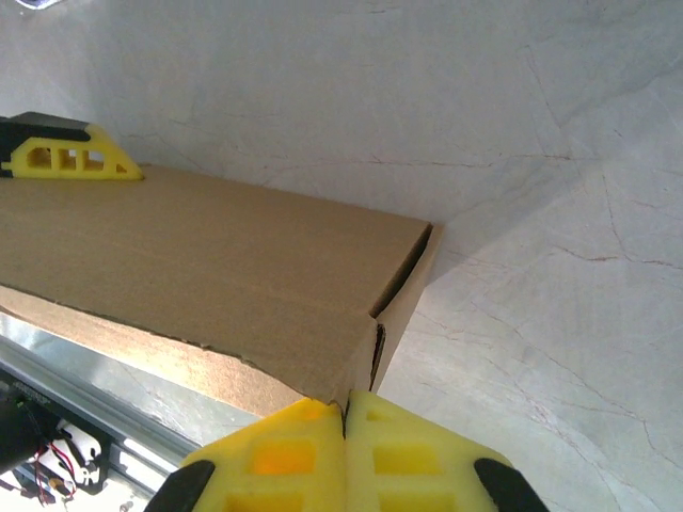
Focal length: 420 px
Question: Need depth of the surface at column 105, row 47 from the camera. I need it in cm.
Answer: about 30.0cm

Question: Given the surface at column 539, row 175 and the surface at column 366, row 182, return the one closer to the camera.
Answer: the surface at column 539, row 175

Question: Find the distance between the surface at column 512, row 130 and the camera. I need it in cm.
Answer: about 21.4cm

Question: Is the gap between the camera and the surface at column 347, row 60 smaller than 20cm?
Answer: no

Question: How far is the surface at column 539, row 175 to the surface at column 347, row 60 in cm?
Answer: about 12.3cm

Question: Along the viewing direction, how far away is the surface at column 485, row 404 in cm?
Answer: about 24.8cm

